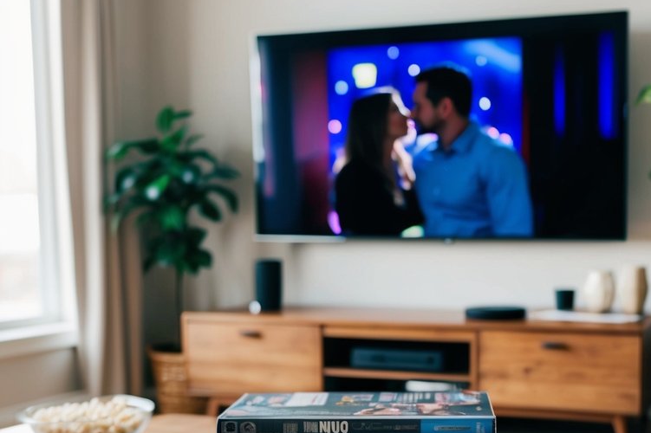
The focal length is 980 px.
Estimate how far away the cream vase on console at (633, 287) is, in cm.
368.2
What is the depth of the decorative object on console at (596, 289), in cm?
373.6
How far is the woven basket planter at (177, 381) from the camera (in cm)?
431.6
